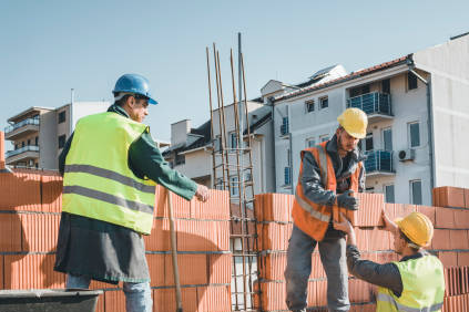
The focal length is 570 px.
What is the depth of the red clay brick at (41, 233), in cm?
405.9
